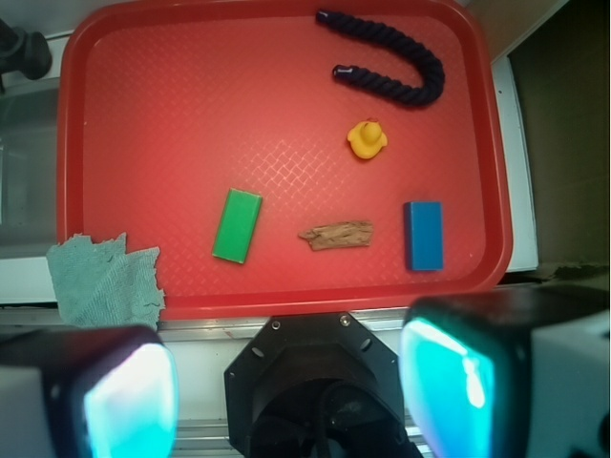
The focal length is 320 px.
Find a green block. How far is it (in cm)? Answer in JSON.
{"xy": [237, 225], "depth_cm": 26.3}
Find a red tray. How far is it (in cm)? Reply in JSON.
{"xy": [153, 115], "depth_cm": 27.8}
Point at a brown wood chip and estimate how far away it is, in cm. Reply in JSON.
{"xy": [337, 235], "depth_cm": 26.5}
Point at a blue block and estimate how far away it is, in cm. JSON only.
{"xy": [424, 235], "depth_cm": 27.0}
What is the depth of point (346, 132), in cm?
28.1
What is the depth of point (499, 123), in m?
0.278
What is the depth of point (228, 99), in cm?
28.0
